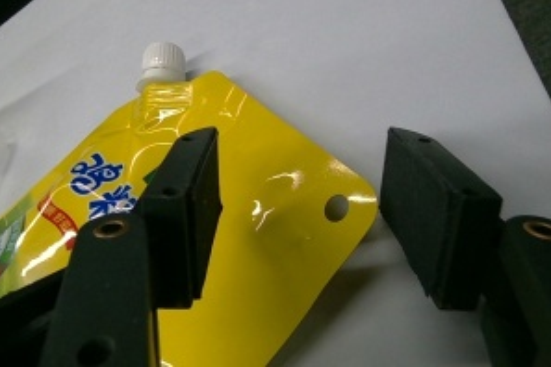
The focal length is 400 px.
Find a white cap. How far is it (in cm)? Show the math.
Location: (162, 60)
Edge pixels: (141, 68), (184, 57)
Size in the image = sqrt((184 - 141)^2 + (68 - 57)^2) = 44 px
Real size: about 2.1 cm
Distance from the camera = focal length * real size / size in the image = 400 * 2.1 / 44 = 19.1 cm
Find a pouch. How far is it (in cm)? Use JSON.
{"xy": [262, 228], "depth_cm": 12.6}
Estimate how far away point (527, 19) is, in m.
0.854
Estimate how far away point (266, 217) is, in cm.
12.7
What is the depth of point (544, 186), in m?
0.096
